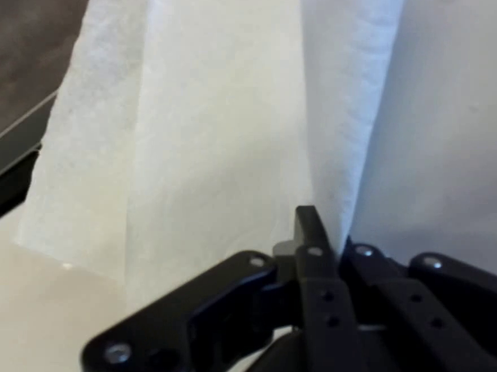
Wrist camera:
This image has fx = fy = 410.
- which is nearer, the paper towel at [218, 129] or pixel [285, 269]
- Pretty sure it's pixel [285, 269].
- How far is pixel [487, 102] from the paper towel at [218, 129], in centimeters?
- Roughly 10.5 cm.
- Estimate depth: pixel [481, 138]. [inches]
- It's about 6.6 in away.
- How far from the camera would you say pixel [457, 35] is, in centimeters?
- Roughly 15.8 cm.
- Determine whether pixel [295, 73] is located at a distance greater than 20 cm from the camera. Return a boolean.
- false
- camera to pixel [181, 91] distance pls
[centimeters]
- Roughly 17.0 cm from the viewpoint.
